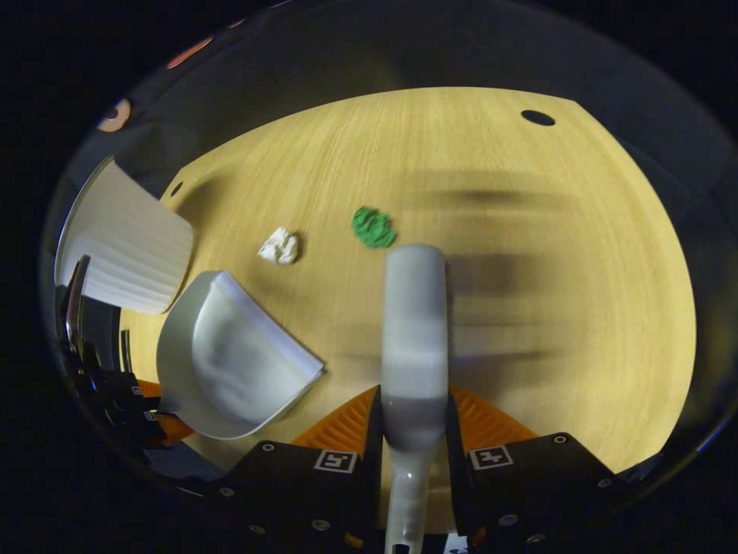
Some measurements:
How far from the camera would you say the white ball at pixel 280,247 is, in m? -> I'd estimate 0.234 m.
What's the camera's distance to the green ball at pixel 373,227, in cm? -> It's about 22.8 cm away.
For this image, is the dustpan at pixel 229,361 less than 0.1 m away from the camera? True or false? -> false
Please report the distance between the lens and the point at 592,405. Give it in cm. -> I'd say 11.5 cm.
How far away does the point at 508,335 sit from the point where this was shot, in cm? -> The point at 508,335 sits about 16.4 cm away.
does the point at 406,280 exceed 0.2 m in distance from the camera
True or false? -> false
